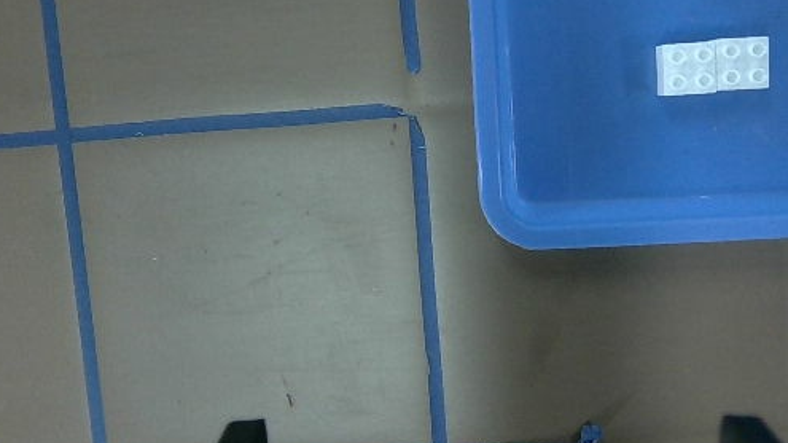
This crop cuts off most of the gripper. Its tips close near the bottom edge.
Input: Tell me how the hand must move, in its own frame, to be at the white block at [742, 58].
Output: 172 mm right / 87 mm up / 311 mm forward
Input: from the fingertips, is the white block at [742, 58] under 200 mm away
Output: nope
